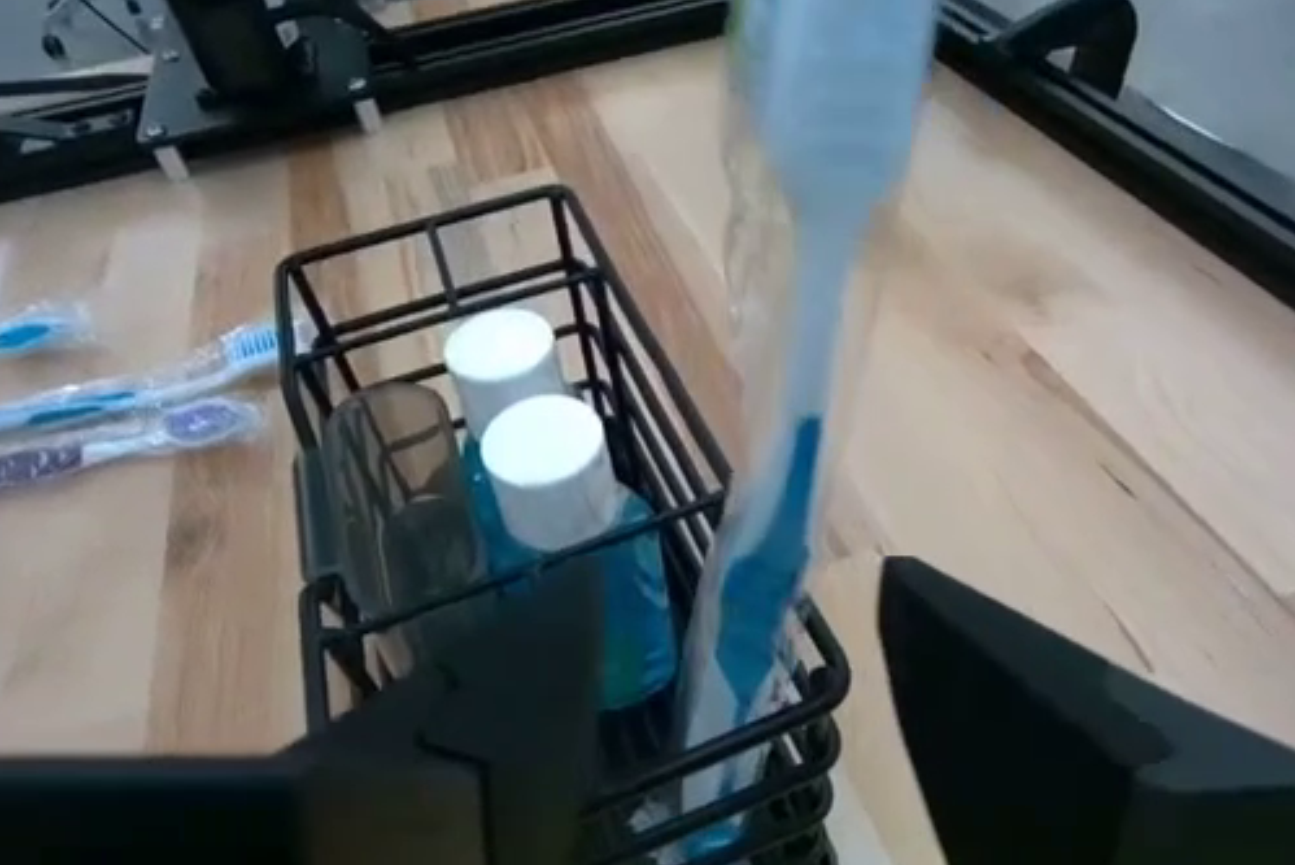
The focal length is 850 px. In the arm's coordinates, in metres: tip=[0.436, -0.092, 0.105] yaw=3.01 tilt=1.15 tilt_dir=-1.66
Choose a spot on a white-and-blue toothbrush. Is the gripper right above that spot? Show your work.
White-and-blue toothbrush: pixel (237, 354)
Spot straight below the gripper: (747, 649)
Gap right in the image ≈ -0.187 m
Gap up in the image ≈ 0.190 m
Image right, in the arm's axes = (cos(yaw), sin(yaw)) = (cos(3.01), sin(3.01)) = (-0.991, 0.131)
Image up, in the arm's axes = (-sin(yaw), cos(yaw)) = (-0.131, -0.991)
Move = gap right × image right + gap up × image up = -0.187 × (-0.991, 0.131) + 0.190 × (-0.131, -0.991) = (0.160, -0.213) m
Target = tip + move = (0.436, -0.092) + (0.160, -0.213) = (0.596, -0.305) m
Distance to move = √(0.160² + (-0.213)²) = 0.266 m
Lined up (within 0.02 m)? 0.266 ≥ 0.02, so no
